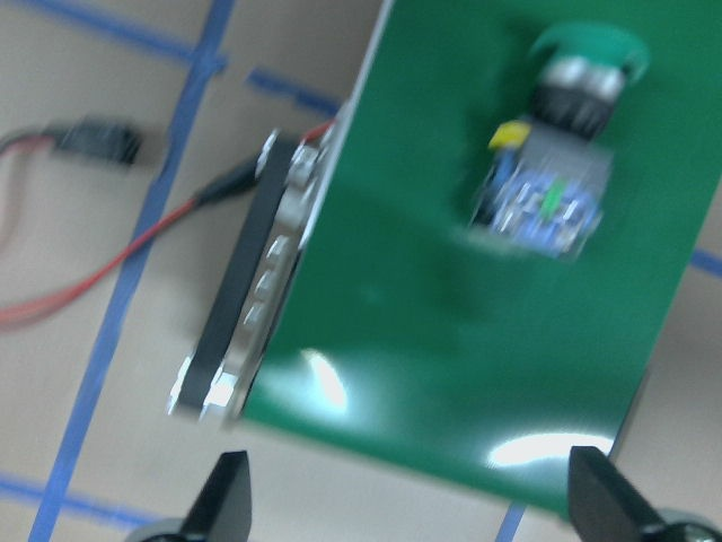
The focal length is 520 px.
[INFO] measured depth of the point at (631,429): 30.6 centimetres
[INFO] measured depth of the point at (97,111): 25.6 centimetres
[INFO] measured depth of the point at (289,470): 28.4 centimetres
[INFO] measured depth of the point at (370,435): 21.6 centimetres
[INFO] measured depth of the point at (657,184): 21.7 centimetres
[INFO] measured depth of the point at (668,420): 30.8 centimetres
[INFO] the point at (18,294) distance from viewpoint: 26.0 centimetres
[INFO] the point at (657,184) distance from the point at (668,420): 16.4 centimetres
